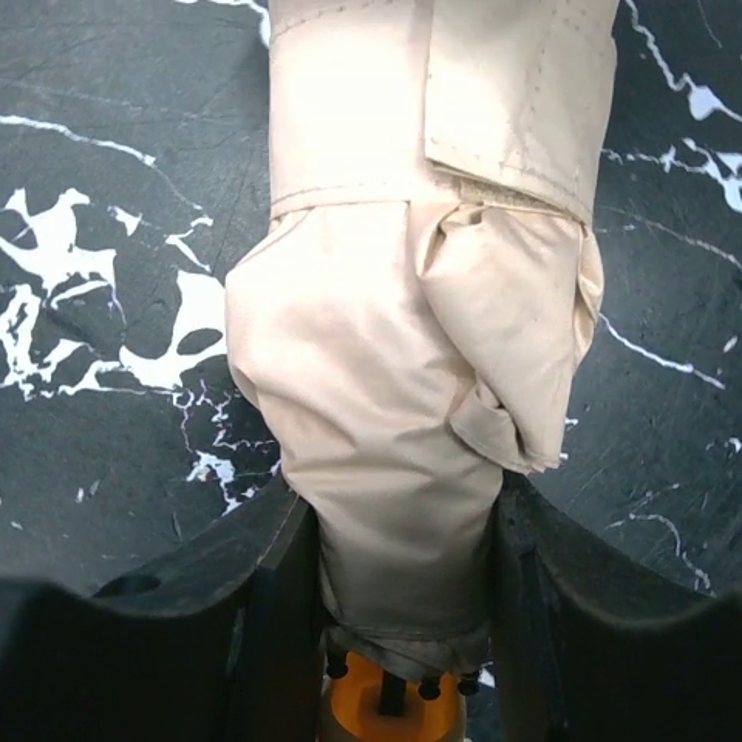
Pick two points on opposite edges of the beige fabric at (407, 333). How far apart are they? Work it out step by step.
Actual size ≈ 6.1 cm
Edge pixels: (227, 326), (588, 342)
Size in the image = √((588 − 227)² + (342 − 326)²) = 361 px
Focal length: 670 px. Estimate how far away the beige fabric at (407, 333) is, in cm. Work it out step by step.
Distance = focal length × actual size / size in the image = 670 × 6.1 / 361 = 11.3 cm
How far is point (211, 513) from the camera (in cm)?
15.2
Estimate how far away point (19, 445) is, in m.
0.14
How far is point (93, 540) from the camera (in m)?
0.15
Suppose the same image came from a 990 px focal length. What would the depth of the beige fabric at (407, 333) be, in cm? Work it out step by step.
Distance = focal length × actual size / size in the image = 990 × 6.1 / 361 = 16.7 cm
